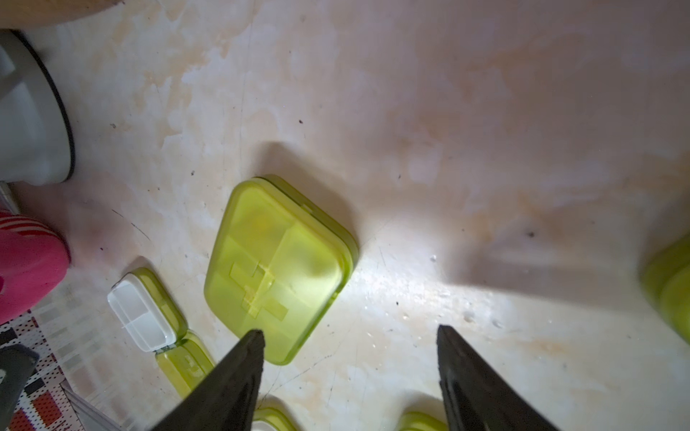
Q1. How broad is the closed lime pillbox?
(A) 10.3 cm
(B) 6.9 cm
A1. (B) 6.9 cm

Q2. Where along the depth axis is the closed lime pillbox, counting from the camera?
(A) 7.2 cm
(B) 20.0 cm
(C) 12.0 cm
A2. (C) 12.0 cm

